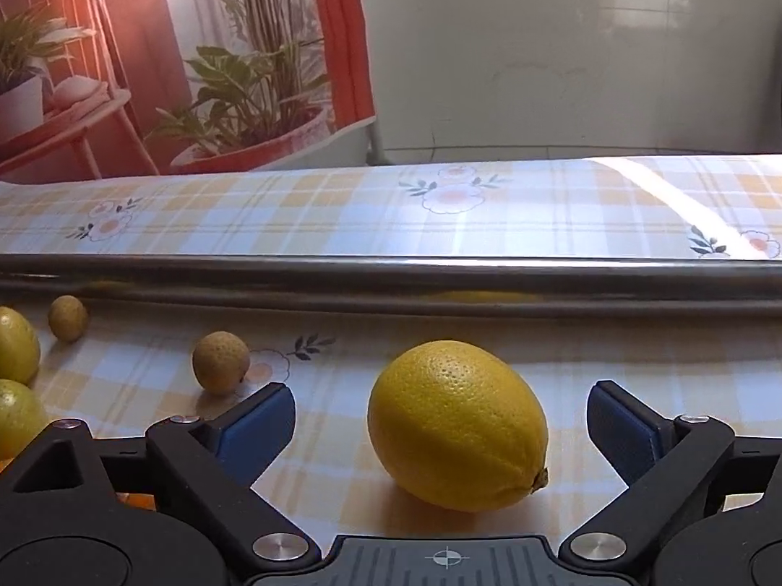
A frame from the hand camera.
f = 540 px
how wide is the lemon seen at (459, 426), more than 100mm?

no

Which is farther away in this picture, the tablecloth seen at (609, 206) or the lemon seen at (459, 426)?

The tablecloth lies farther out.

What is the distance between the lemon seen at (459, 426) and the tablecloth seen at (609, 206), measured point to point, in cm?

That's roughly 21.0cm.

